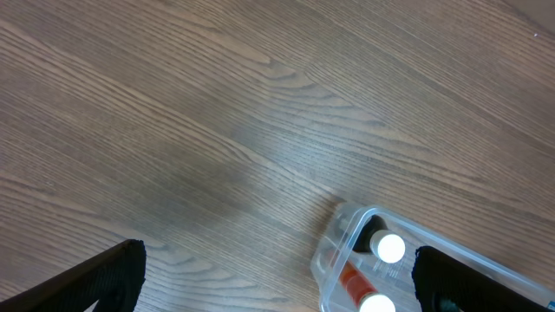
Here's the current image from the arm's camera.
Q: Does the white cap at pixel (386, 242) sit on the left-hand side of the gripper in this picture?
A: nope
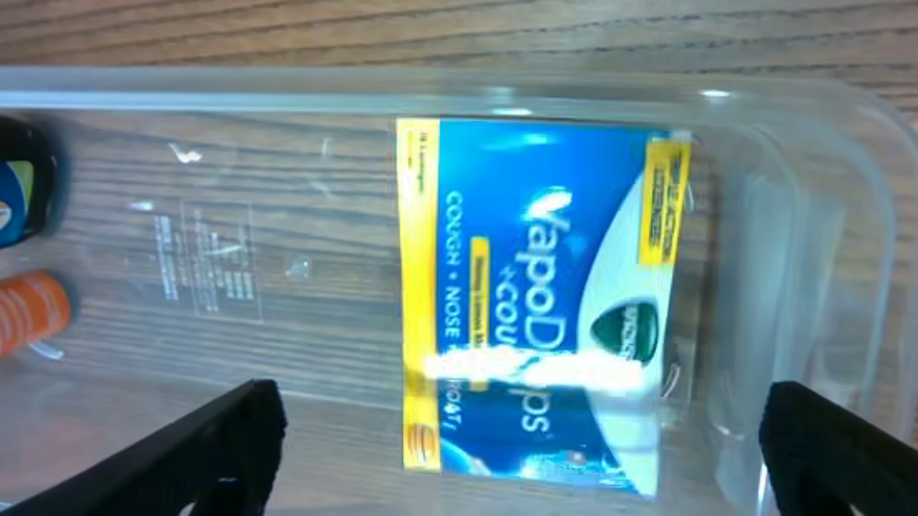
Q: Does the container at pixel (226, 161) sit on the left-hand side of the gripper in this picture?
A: yep
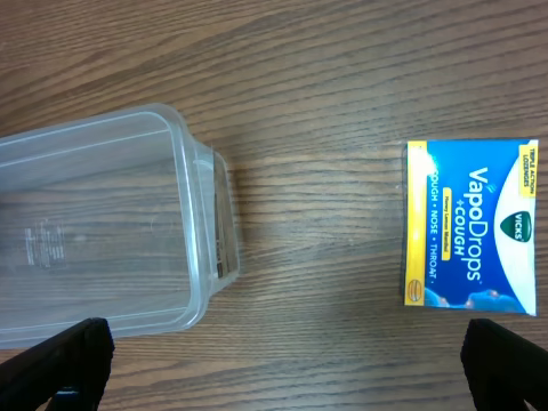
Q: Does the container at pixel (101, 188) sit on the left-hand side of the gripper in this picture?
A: yep
